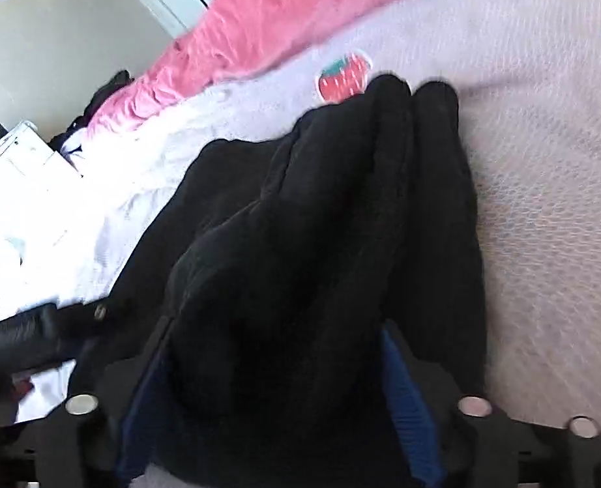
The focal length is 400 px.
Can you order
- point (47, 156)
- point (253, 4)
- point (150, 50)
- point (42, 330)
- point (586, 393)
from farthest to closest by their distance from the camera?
point (150, 50)
point (47, 156)
point (253, 4)
point (42, 330)
point (586, 393)

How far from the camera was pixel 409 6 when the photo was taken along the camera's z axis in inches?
13.98

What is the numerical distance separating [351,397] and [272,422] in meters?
0.029

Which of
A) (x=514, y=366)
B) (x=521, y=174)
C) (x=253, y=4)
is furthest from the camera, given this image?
(x=253, y=4)

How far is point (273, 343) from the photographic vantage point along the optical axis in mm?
134

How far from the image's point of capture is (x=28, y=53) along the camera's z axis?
1880 millimetres

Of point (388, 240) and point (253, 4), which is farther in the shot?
point (253, 4)

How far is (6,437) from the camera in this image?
0.064 metres

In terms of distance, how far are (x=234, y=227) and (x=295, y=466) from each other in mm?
91

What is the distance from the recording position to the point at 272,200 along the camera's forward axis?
15.9 centimetres

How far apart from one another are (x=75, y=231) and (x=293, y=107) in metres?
0.442

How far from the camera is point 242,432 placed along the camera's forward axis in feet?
0.439

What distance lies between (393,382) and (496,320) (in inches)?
2.20

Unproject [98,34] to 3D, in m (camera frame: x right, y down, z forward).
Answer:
(-1.499, -1.569, 2.421)

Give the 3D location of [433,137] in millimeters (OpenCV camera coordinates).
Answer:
(64, -50, 179)

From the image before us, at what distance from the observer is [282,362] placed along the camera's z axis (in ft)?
0.434

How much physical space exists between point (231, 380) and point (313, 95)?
0.303m

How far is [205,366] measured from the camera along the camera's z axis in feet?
0.404

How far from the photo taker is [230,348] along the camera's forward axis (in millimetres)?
128

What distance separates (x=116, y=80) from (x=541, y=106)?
253.9 cm

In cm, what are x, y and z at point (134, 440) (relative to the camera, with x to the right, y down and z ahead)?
(-3.4, 4.1, 7.1)

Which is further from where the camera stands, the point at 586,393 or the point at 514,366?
the point at 514,366
